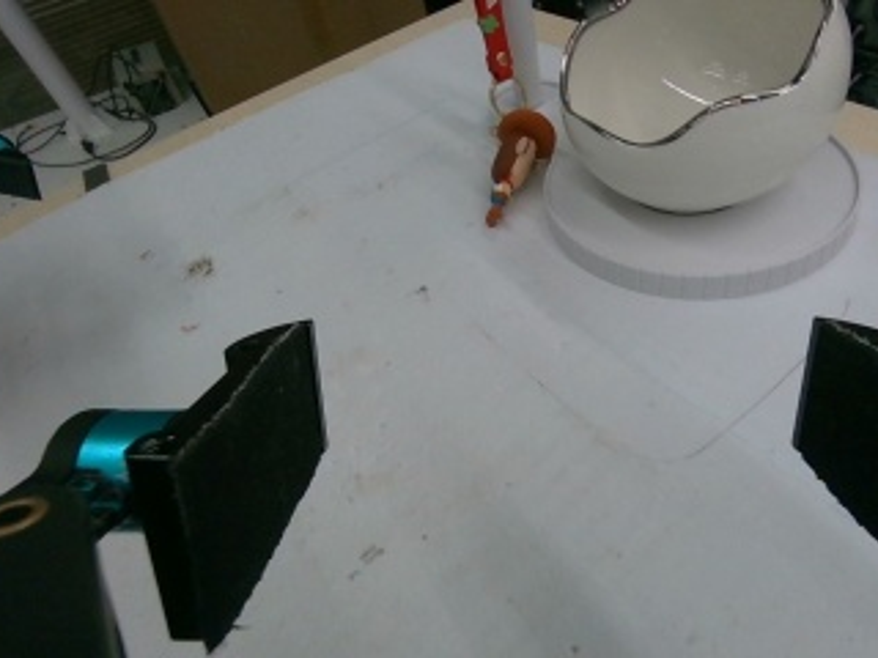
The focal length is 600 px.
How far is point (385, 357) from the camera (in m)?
0.30
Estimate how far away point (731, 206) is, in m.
0.31
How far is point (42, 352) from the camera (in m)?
0.35
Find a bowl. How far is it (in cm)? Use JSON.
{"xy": [703, 80], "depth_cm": 33.2}
